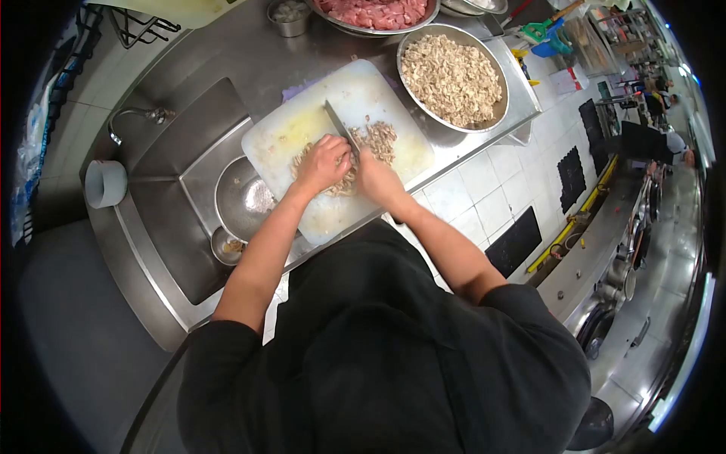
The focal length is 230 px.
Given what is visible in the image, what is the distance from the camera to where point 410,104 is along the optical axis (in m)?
0.567

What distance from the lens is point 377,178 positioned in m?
0.457

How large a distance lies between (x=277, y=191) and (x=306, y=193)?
0.107m

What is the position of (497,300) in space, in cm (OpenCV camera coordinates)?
(17.7, 11.0, 26.6)

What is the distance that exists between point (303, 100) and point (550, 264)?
8.269 feet

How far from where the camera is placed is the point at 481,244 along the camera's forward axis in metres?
1.600

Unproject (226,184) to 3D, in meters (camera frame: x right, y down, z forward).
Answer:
(-0.534, -0.130, 0.761)

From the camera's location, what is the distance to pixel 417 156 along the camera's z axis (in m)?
0.568

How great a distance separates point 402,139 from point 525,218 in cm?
165.2

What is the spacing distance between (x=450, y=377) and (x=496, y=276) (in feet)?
0.792

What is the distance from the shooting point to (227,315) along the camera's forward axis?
0.265 metres

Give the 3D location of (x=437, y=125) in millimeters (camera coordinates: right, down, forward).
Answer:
(197, -260, 591)

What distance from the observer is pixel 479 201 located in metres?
1.524

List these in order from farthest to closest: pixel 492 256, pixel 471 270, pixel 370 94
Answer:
pixel 492 256, pixel 370 94, pixel 471 270

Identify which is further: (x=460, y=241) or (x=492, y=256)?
(x=492, y=256)

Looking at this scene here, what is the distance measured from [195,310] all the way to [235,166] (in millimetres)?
539

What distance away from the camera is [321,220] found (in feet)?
1.816

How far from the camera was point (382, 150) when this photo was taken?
0.536 metres

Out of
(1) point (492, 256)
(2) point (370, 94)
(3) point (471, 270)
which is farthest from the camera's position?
(1) point (492, 256)

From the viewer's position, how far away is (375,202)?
1.494 ft

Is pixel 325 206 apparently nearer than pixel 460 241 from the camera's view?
No

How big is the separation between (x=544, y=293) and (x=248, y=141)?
1.701m
